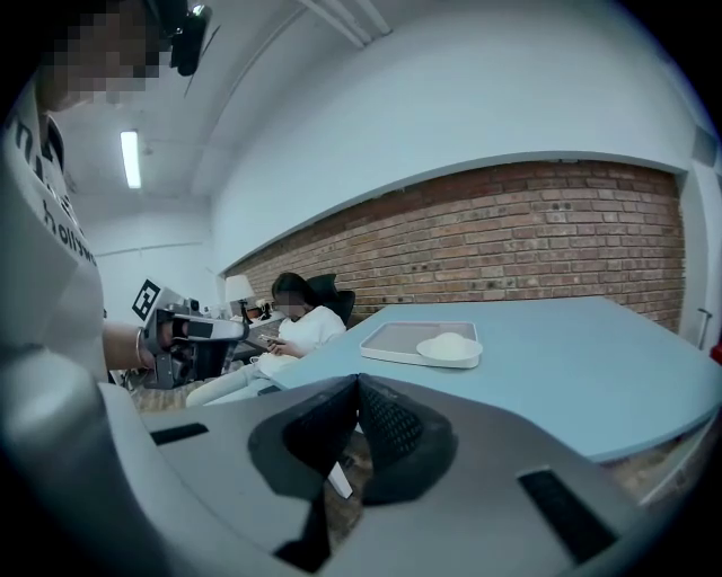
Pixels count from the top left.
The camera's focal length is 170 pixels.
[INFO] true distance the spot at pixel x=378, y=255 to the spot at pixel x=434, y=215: 41 centimeters.
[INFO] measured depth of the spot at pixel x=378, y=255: 107 centimeters.
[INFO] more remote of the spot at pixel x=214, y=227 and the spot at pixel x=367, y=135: The spot at pixel x=214, y=227.
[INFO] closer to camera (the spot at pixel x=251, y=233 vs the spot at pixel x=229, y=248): The spot at pixel x=251, y=233.
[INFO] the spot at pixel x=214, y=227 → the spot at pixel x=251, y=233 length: 177 centimeters.
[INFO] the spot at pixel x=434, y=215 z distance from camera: 84 centimeters.
